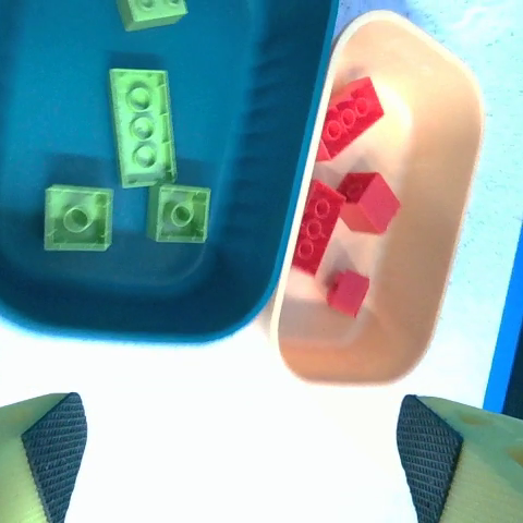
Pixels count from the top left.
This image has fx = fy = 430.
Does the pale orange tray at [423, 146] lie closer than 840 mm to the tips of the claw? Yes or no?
Yes
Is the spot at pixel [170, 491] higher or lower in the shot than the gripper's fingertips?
Lower
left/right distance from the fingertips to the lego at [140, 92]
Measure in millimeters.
Left: 59 mm
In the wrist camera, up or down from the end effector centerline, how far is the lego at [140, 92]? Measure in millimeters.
Up: 49 mm
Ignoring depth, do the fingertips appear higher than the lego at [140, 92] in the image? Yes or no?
No
